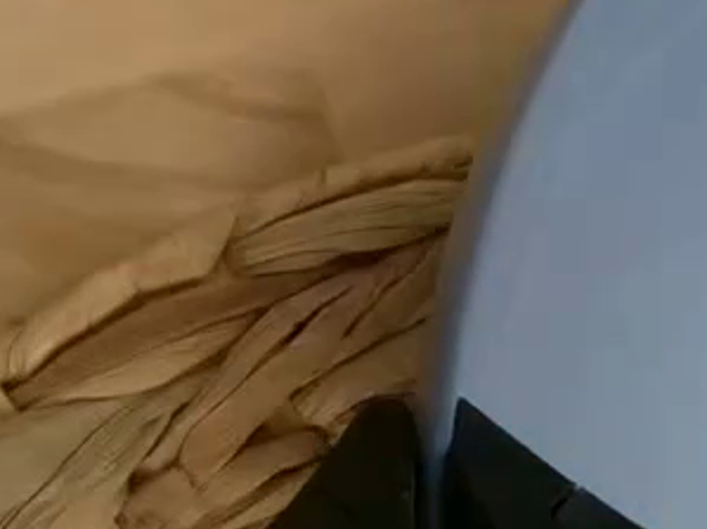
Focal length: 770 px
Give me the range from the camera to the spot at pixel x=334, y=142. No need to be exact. approx. 5 in
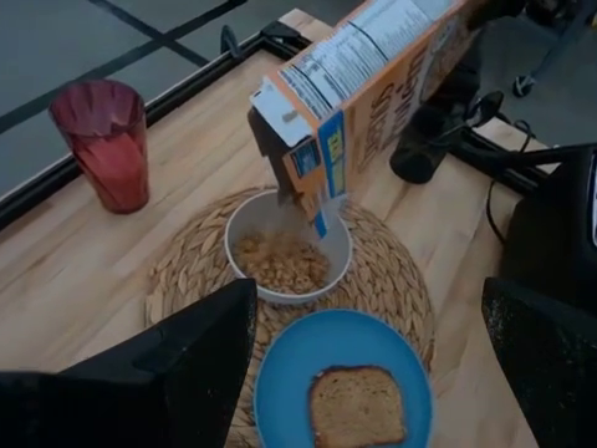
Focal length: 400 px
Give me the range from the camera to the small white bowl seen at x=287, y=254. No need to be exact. approx. 20 in
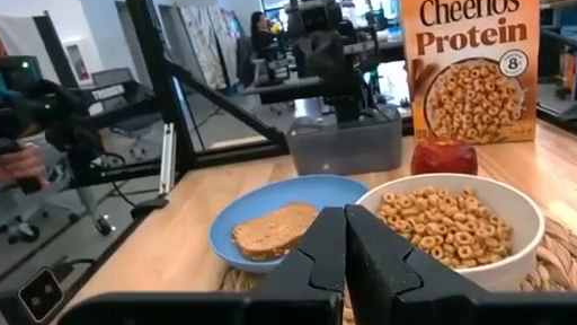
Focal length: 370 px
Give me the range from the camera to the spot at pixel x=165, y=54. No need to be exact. approx. 29 in
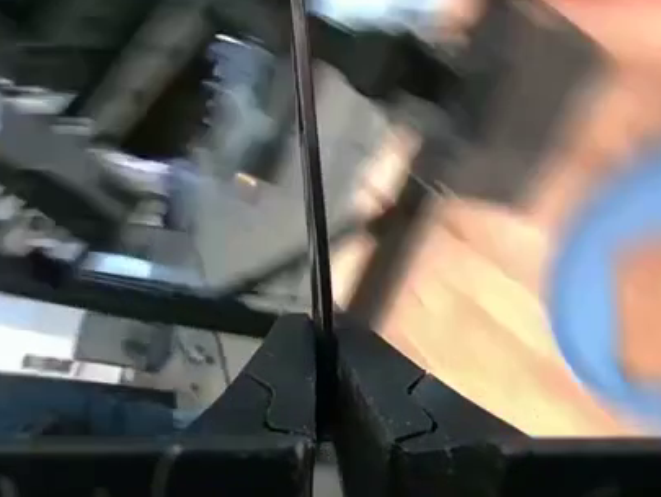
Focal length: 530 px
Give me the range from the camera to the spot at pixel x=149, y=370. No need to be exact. approx. 182 in
